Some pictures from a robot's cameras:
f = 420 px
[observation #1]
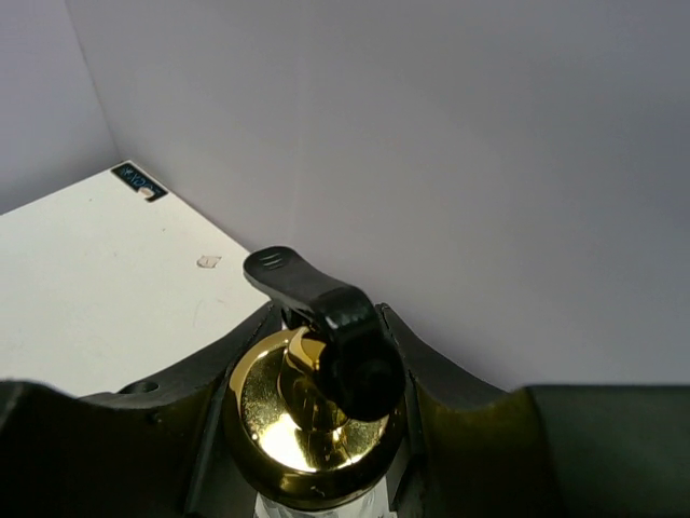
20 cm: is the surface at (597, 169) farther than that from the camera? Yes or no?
yes
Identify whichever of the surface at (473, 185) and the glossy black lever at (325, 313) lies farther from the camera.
surface at (473, 185)
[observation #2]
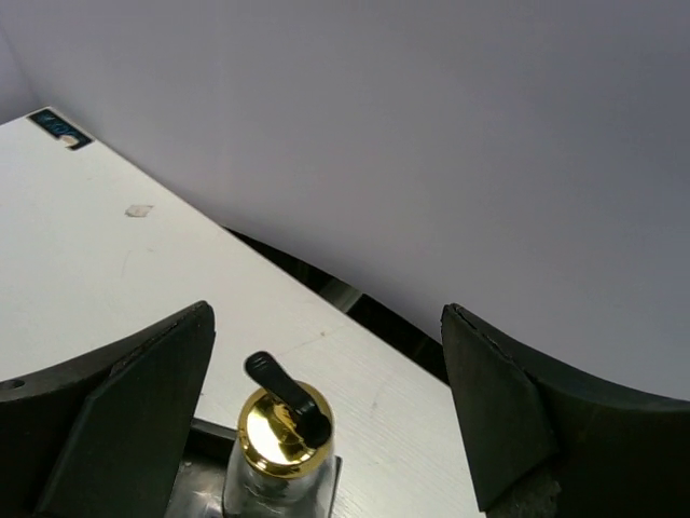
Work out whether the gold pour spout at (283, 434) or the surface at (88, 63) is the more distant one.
surface at (88, 63)
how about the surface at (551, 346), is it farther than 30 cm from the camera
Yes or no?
yes
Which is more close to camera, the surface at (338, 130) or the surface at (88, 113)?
surface at (338, 130)
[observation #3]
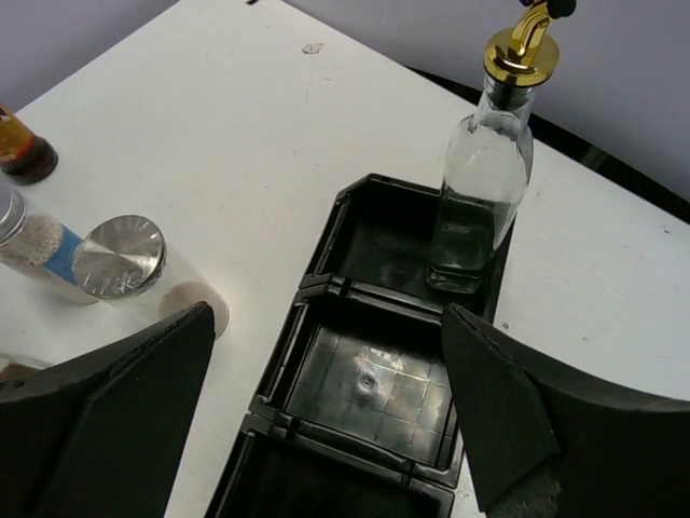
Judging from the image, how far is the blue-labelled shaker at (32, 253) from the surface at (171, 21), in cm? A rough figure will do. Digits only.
49
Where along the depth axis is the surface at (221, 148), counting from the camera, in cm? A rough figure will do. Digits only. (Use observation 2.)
49
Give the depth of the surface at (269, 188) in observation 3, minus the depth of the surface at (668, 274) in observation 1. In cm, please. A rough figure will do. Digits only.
22
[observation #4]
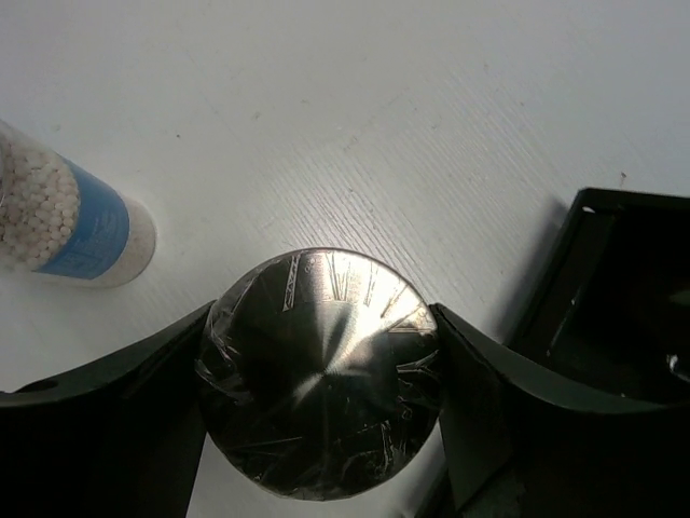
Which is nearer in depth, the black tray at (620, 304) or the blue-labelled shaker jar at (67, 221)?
blue-labelled shaker jar
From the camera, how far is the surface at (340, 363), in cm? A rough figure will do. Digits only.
11
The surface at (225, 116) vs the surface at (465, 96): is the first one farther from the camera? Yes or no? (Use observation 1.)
yes
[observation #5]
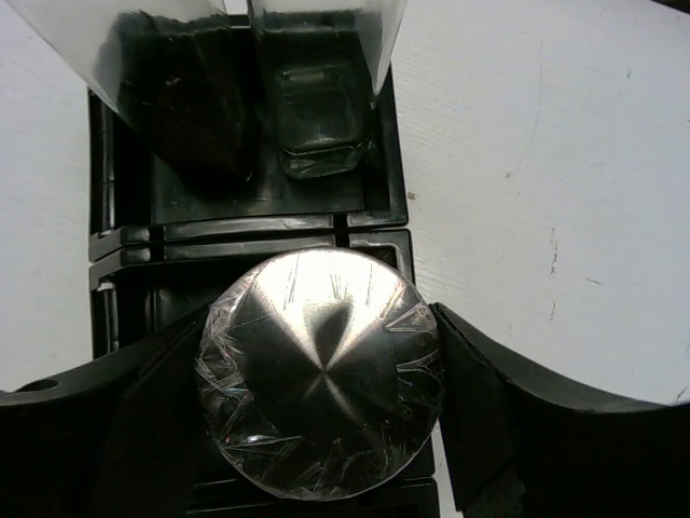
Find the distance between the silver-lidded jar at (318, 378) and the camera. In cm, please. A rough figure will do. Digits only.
11
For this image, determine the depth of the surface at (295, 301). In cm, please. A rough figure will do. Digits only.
12
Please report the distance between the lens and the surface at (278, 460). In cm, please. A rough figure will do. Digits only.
11
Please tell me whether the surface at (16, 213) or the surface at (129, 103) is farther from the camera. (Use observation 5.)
surface at (16, 213)
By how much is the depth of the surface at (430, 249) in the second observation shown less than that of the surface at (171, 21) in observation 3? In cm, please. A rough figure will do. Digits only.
26
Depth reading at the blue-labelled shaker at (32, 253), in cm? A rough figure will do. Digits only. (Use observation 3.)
38
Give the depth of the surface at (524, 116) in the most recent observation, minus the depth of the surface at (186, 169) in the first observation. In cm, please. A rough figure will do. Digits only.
-30
